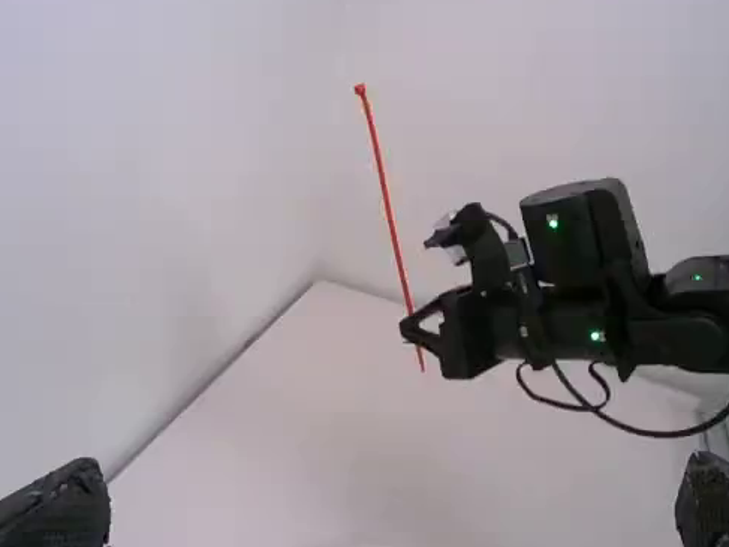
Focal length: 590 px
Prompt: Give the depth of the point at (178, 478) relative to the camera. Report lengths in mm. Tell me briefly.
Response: 663 mm.

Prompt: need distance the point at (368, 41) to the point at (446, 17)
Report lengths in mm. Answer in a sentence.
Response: I'd say 127 mm.

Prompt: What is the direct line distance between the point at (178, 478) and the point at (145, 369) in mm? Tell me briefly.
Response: About 129 mm apart.

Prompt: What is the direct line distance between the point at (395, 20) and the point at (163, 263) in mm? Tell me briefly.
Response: Just about 504 mm.

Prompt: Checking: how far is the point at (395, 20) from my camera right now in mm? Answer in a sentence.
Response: The point at (395, 20) sits about 874 mm away.

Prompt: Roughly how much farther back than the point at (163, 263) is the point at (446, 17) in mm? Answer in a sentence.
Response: My estimate is 182 mm.

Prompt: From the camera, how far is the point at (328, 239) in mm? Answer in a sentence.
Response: The depth is 1074 mm.

